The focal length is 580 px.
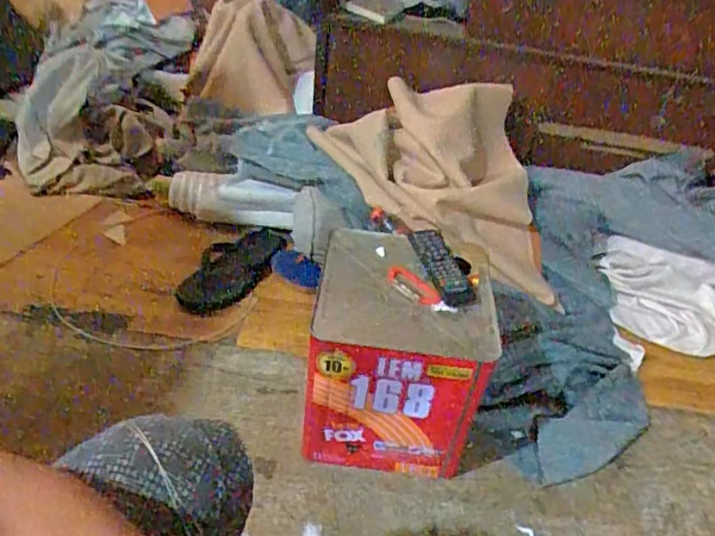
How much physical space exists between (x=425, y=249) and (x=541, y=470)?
35.9cm

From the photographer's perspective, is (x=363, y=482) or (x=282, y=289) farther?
(x=282, y=289)

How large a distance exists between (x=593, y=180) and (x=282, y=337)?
0.677 meters

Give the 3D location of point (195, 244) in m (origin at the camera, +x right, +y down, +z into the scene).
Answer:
(-0.299, -0.044, 1.075)

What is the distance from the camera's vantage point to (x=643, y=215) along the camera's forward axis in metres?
1.155

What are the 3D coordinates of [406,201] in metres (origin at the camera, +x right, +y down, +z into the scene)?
(0.086, -0.118, 1.026)

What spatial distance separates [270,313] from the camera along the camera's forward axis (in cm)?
98.5

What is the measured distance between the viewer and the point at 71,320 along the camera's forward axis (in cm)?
92.7

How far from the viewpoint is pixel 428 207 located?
3.356 ft

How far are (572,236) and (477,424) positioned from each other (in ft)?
1.393

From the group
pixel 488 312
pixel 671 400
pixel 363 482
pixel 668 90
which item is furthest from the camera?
pixel 668 90

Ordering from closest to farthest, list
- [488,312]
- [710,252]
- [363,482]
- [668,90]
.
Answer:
[488,312] < [363,482] < [668,90] < [710,252]

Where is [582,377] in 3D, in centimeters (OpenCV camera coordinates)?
(36.1, 17.4, 93.0)

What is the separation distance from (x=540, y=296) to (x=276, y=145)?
0.552 meters

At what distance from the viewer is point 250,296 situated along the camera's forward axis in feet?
3.301

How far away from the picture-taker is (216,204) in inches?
43.99

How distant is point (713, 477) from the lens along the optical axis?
849 millimetres

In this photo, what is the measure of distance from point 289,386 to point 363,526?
0.236 metres

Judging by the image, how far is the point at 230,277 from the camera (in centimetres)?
107.2

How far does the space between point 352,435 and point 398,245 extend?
258 millimetres

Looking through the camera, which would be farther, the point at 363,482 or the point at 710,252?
the point at 710,252

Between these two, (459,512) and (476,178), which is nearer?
(459,512)

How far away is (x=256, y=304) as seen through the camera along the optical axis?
39.35 inches
